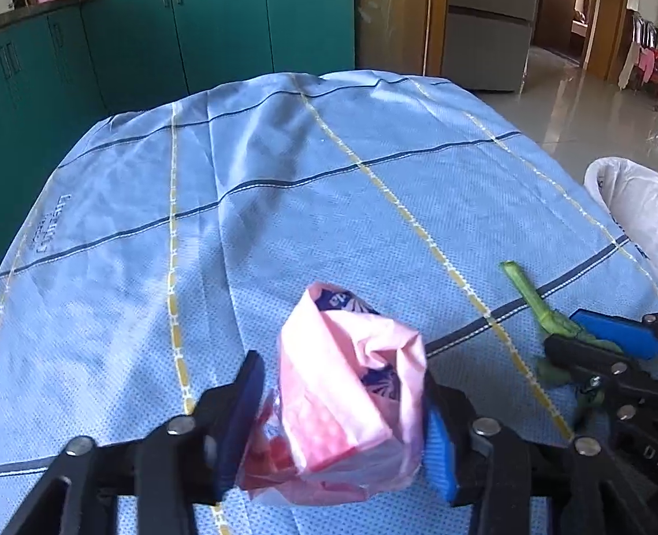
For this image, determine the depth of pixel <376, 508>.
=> 11.6 cm
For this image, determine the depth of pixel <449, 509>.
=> 11.3 cm
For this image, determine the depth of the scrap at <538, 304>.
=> 17.6 cm
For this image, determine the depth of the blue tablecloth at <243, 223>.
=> 22.8 cm
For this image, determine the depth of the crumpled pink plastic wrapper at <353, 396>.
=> 8.7 cm
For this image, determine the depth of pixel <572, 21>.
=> 316.8 cm
